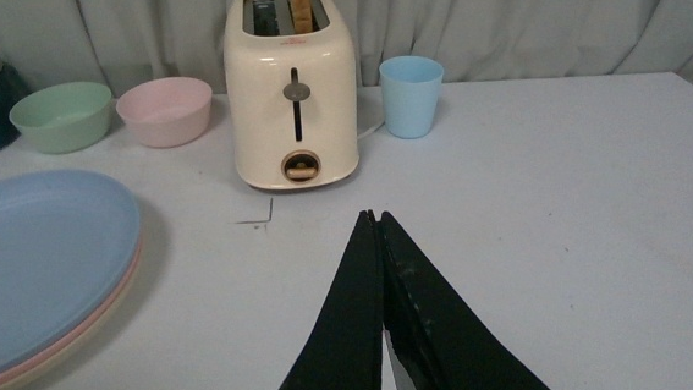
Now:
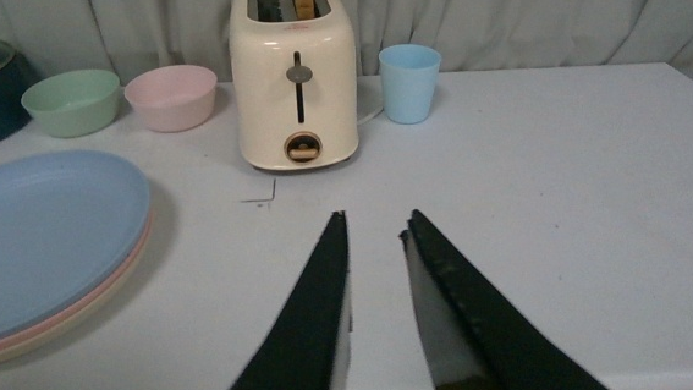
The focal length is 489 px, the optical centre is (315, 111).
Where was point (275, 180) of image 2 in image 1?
[272, 199]
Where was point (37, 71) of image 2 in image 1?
[26, 84]
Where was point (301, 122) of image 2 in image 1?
[299, 141]
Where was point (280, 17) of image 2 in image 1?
[277, 30]
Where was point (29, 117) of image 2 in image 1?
[18, 133]
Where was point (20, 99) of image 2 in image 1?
[8, 114]
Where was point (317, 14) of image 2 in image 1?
[315, 26]
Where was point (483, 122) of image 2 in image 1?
[487, 136]
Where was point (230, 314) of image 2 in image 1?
[224, 349]
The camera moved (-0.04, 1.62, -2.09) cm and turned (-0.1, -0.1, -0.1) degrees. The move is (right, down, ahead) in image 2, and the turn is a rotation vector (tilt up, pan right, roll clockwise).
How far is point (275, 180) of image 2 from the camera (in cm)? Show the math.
Same point in image 1: (272, 199)
Lens distortion: small
With the camera's turn undone = (272, 199) rotated by (0.1, 0.1, 0.1) degrees = (273, 198)
Shift in y = 198 - 180 = 18 px
Pixels from centre = 198 - 111 = 87 px
Depth = (focal length * move down - pixels from centre * move ahead) / shift = (489 * 1.62 - 87 * (-2.09)) / 18 = (792.18 - (-181.83)) / 18 = 974.01 / 18 = 54.1 cm
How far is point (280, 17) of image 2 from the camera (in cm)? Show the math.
Same point in image 1: (277, 30)
Lens distortion: small
With the camera's turn undone = (277, 30) rotated by (0.1, 0.1, 0.1) degrees = (278, 29)
Shift in y = 29 - 17 = 12 px
Pixels from centre = 29 - 111 = -82 px
Depth = (focal length * move down - pixels from centre * move ahead) / shift = (489 * 1.62 - (-82) * (-2.09)) / 12 = (792.18 - 171.38) / 12 = 620.8 / 12 = 51.7 cm
